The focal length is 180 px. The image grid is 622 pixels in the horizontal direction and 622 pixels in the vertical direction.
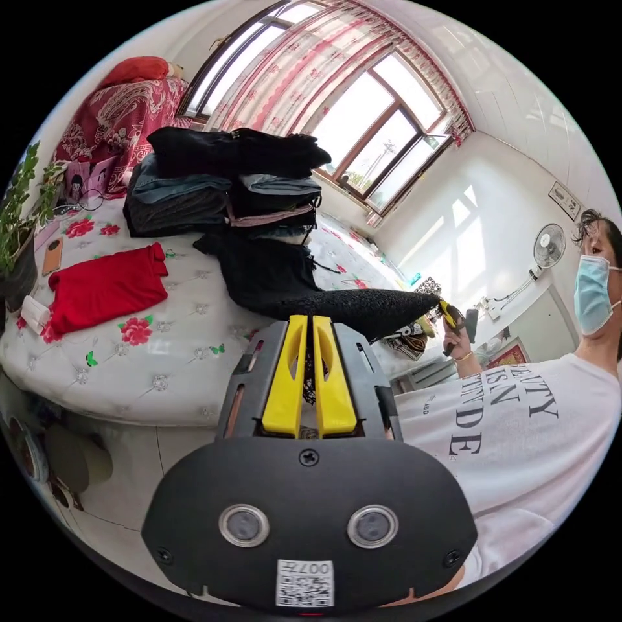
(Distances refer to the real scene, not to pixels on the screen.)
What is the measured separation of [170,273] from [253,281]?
0.30 meters

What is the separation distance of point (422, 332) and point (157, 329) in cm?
114.5

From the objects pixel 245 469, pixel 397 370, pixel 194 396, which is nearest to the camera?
pixel 245 469

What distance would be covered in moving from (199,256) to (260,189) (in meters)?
0.34

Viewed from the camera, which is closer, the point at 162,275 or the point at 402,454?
the point at 402,454

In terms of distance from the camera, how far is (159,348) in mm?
335

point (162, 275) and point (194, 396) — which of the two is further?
point (162, 275)

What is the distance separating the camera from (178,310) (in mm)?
425

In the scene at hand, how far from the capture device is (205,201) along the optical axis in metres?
0.52

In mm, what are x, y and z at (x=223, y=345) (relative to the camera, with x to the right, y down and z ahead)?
(-243, 81, 450)

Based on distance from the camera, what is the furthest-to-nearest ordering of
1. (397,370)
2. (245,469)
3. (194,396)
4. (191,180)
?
(397,370), (191,180), (194,396), (245,469)

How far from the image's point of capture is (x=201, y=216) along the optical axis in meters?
0.57

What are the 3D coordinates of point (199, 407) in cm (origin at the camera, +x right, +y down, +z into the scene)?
(-25.7, 20.5, 32.7)

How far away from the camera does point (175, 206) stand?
1.476ft

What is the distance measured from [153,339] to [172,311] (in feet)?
0.33

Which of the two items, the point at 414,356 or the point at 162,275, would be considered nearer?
the point at 162,275

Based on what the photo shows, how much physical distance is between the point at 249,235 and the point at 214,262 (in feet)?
0.81

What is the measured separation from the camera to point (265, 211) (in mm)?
700

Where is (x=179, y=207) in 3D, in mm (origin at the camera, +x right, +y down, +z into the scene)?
(-474, -380, 465)

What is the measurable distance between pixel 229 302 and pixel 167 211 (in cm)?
41.0

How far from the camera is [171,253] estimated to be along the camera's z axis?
51.2cm

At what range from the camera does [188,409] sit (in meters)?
0.31

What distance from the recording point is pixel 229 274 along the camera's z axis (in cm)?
59.6
